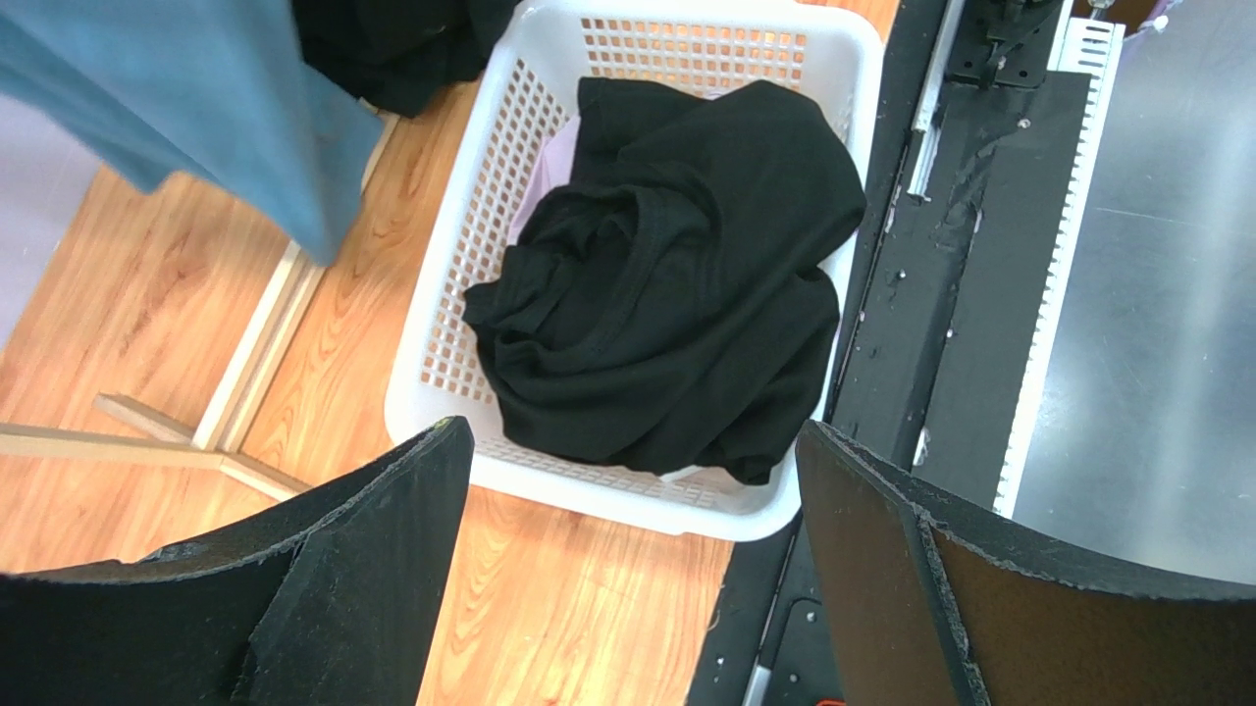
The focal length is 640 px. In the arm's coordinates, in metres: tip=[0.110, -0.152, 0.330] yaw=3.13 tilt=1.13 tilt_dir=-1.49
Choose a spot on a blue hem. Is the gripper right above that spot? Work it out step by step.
Blue hem: pixel (206, 103)
Spot straight below the gripper: (715, 491)
Error right in the image: about -0.298 m
Error up in the image: about 0.227 m
Image right, in the arm's axes = (cos(yaw), sin(yaw)) = (cos(3.13), sin(3.13)) = (-1.000, 0.012)
Image up, in the arm's axes = (-sin(yaw), cos(yaw)) = (-0.012, -1.000)
Move = error right * image right + error up * image up = -0.298 * (-1.000, 0.012) + 0.227 * (-0.012, -1.000) = (0.295, -0.231) m
New position = tip + move = (0.110, -0.152) + (0.295, -0.231) = (0.405, -0.383) m
Length of the move = sqrt(0.295^2 + (-0.231)^2) = 0.375 m
Lined up (within 0.02 m)? 0.375 >= 0.02, so no
